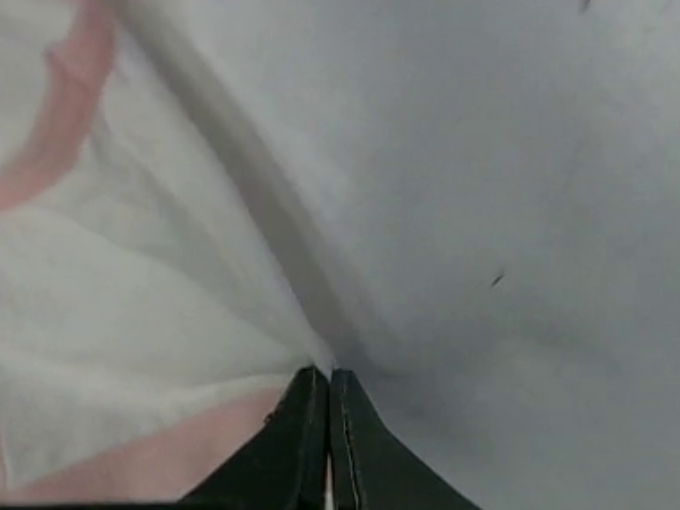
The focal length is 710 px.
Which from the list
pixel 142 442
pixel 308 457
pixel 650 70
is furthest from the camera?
pixel 142 442

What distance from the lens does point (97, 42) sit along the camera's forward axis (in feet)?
0.443

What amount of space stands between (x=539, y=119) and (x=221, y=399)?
0.091m

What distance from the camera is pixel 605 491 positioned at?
6.10 inches

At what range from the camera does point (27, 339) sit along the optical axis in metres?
0.165

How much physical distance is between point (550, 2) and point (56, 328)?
12.5 centimetres

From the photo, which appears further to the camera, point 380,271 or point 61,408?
point 61,408

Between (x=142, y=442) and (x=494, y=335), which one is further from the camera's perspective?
(x=142, y=442)

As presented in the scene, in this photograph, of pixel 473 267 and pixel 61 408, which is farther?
pixel 61 408

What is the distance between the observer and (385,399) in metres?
0.156

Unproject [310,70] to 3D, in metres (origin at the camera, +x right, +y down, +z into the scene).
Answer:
(-0.006, -0.034, 0.131)

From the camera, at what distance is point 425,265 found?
0.142 m

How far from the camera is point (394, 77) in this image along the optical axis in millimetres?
128

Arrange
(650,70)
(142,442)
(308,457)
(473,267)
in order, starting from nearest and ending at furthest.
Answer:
(308,457) → (650,70) → (473,267) → (142,442)

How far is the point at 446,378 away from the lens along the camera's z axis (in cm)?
15.1

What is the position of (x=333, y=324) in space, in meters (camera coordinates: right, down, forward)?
(-0.001, 0.015, 0.151)

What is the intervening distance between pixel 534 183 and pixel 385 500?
0.239ft

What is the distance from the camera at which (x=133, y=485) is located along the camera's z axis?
0.569ft

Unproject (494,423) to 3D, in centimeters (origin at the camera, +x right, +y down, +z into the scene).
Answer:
(3.4, 3.6, 15.3)

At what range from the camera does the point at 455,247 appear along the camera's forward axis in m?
0.139

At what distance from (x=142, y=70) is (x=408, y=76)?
0.052 metres

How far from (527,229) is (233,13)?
0.069m

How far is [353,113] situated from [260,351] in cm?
5.6
